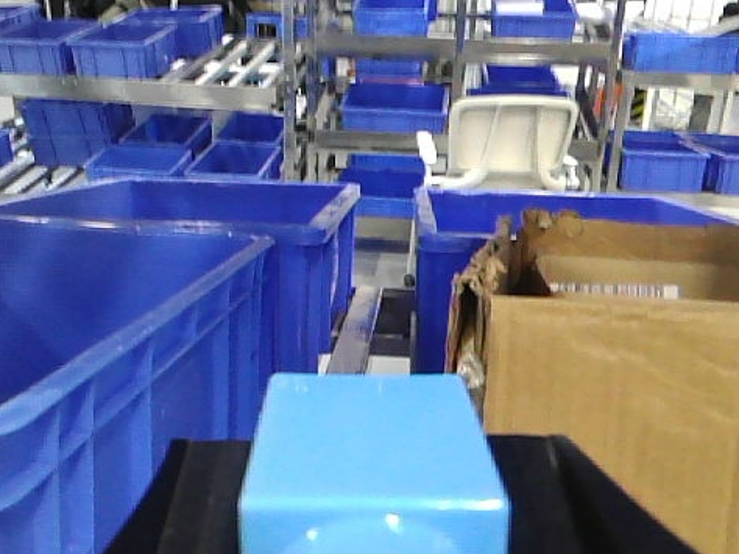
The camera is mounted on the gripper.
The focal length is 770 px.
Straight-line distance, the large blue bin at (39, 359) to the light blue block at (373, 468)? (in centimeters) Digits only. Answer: 63.4
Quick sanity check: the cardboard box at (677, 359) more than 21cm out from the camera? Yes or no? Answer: Yes.
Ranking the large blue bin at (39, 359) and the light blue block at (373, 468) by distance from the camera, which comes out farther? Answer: large blue bin
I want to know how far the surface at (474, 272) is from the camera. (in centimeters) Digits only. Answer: 35.6
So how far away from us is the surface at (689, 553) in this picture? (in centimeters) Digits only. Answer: 8.2
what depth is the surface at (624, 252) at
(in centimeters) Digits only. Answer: 58.6
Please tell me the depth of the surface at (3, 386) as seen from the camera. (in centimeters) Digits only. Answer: 66.1
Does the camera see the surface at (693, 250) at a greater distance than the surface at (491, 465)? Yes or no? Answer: Yes.
